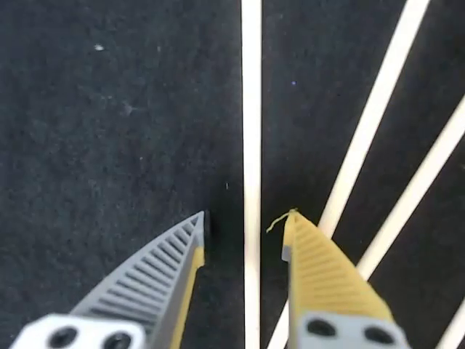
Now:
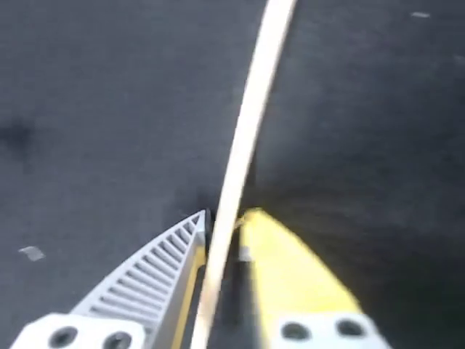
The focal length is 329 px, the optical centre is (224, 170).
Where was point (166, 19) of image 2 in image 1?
out of view
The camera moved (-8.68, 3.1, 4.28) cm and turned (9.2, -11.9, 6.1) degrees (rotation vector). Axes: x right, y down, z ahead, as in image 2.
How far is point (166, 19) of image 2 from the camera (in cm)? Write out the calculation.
In image 1: out of view, so can't triangulate
Depth by eye ≈ 11.0 cm
